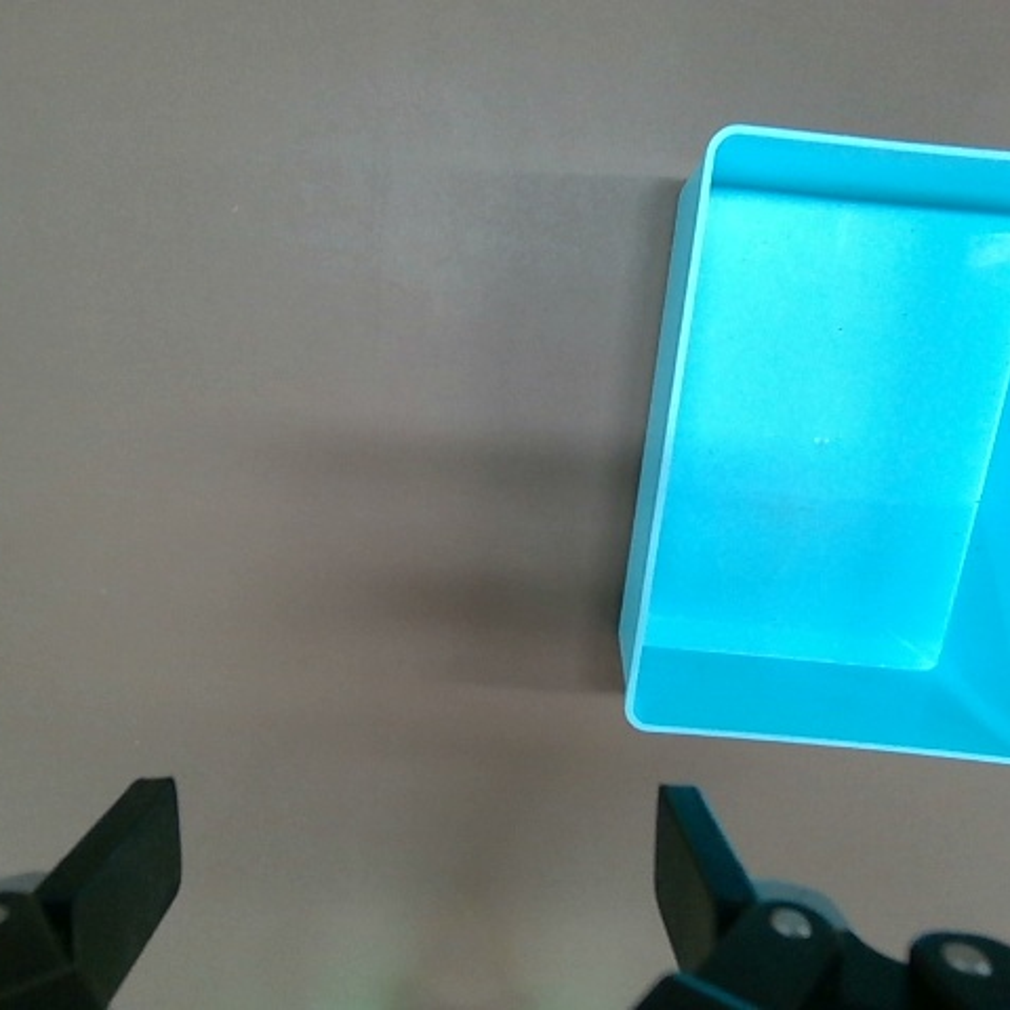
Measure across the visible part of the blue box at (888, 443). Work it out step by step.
True size: about 31.9 cm
Edge pixels: (860, 745), (916, 144)
Size in pixels = sqrt((916 - 860)^2 + (745 - 144)^2) = 604 px
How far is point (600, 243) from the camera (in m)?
0.50
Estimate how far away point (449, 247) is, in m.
0.50
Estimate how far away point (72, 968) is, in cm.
10.2
